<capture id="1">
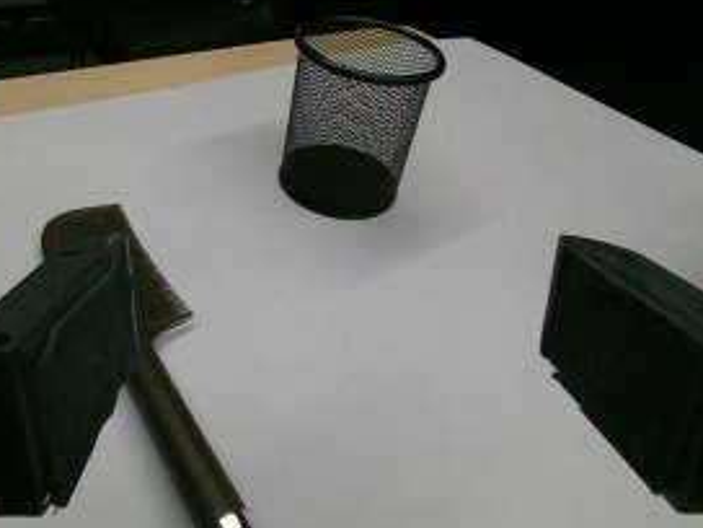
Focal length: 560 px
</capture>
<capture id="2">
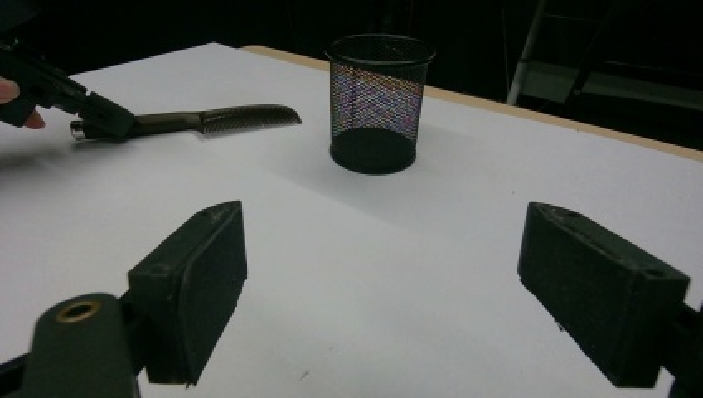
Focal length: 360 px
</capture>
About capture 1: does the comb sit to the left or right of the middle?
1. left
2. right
1.
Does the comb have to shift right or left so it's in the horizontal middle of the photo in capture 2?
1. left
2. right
2.
